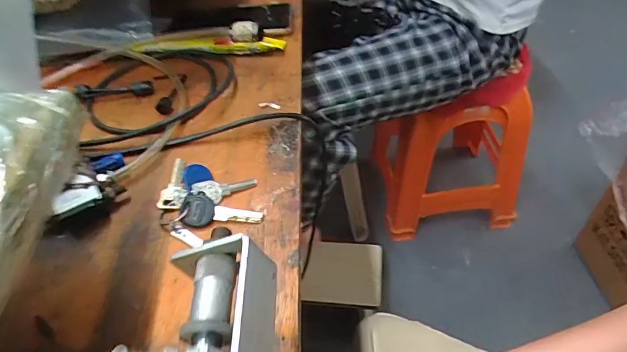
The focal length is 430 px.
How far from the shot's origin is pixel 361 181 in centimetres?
107.3

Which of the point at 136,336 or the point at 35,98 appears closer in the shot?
the point at 35,98

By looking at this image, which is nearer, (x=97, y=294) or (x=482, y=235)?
(x=97, y=294)

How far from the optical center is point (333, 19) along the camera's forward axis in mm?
903

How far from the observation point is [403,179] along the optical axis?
1085 millimetres

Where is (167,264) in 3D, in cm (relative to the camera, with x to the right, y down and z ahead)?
(-11.4, 7.0, 33.7)

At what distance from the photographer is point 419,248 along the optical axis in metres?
1.16

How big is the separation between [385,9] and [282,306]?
2.528 ft

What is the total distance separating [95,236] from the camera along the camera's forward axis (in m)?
0.36

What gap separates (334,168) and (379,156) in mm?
773

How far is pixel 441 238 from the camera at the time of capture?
3.851 feet

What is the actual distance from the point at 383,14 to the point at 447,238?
618 mm

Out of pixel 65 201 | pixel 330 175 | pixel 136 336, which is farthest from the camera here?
pixel 330 175

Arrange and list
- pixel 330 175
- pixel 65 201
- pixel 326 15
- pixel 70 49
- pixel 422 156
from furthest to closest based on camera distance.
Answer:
pixel 422 156, pixel 326 15, pixel 330 175, pixel 70 49, pixel 65 201

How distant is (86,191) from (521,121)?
2.906 feet

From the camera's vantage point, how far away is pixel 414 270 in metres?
1.15

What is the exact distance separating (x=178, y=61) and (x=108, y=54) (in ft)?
0.29

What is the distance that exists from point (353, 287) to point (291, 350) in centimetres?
64.1

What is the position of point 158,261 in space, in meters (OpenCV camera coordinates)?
(-0.123, 0.068, 0.340)

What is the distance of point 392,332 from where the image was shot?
0.52 m

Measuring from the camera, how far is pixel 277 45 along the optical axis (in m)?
0.54

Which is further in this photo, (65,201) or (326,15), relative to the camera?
(326,15)

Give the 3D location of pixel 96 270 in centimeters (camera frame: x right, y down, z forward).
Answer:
(-17.0, 7.4, 33.6)
